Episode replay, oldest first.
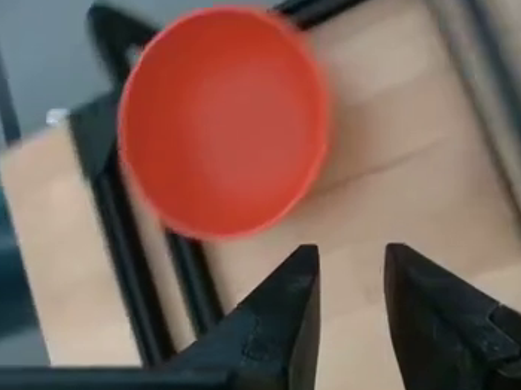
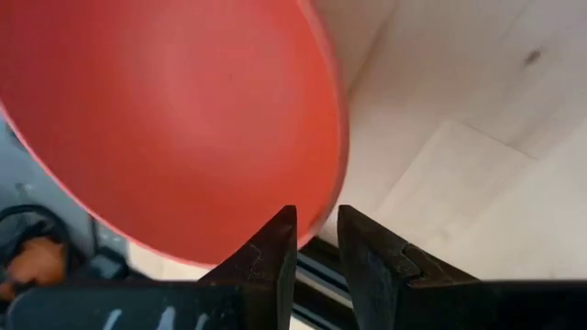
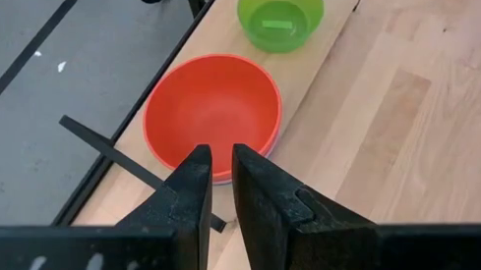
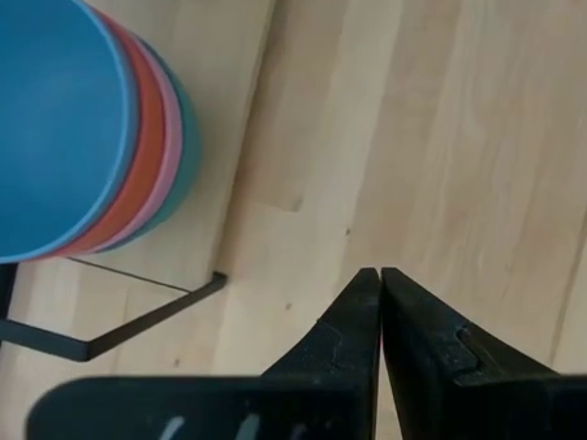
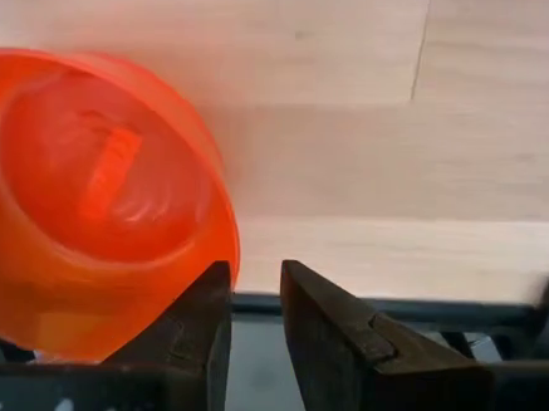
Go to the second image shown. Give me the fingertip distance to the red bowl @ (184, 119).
About 11.6 centimetres.
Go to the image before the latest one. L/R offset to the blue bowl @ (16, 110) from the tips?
Something like 22.1 centimetres to the left.
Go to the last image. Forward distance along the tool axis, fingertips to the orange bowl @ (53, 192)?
Close to 6.3 centimetres.
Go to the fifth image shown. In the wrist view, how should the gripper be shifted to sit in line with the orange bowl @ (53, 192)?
Adjust 7.8 centimetres to the left and 0.5 centimetres up.
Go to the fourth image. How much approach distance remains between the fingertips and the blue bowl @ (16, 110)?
17.5 centimetres.
